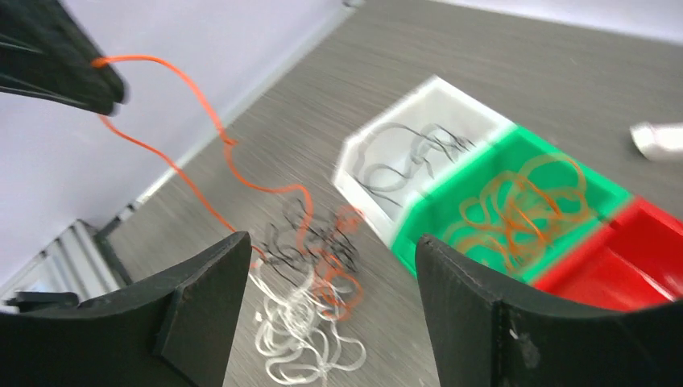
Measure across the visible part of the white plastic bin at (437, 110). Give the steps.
True size ≈ 18.3 cm
Edges: (353, 206), (468, 96)
Size in pixels = √((468 - 353)² + (206 - 96)²) = 159 px
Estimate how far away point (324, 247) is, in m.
0.439
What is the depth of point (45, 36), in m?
0.153
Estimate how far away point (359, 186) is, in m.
0.421
